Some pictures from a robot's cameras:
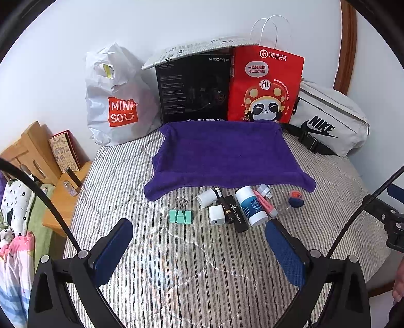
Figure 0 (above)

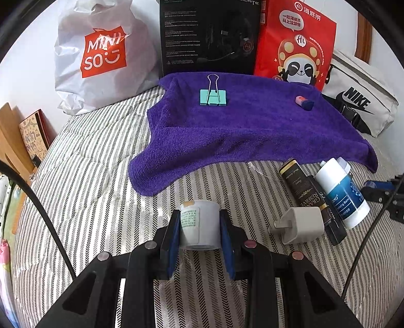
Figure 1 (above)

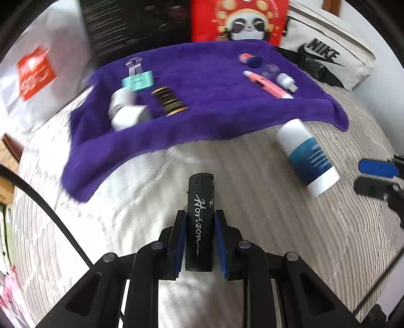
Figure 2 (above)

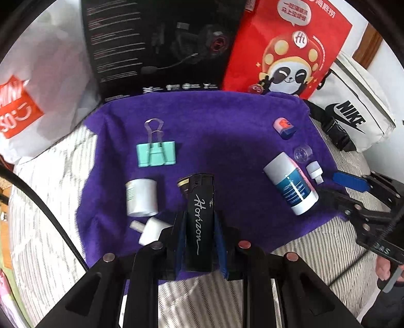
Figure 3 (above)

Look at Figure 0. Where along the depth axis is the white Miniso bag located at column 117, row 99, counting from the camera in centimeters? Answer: 34.6 cm
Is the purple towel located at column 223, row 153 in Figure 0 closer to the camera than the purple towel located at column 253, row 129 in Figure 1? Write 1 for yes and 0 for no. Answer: 0
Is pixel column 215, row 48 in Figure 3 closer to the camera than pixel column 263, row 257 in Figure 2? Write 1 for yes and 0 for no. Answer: 0
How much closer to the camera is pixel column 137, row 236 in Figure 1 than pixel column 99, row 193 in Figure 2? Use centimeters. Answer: 2.3 cm
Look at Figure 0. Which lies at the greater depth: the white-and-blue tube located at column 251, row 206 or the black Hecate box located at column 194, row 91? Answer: The black Hecate box
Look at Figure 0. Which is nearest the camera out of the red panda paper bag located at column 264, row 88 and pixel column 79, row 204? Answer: Pixel column 79, row 204
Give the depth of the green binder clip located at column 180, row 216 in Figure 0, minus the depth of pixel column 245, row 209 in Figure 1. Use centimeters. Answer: 15.4 cm
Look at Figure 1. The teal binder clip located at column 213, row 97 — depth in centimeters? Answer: 23.6 cm
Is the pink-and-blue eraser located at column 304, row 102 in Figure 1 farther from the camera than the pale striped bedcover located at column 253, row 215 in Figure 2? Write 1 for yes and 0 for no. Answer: 1
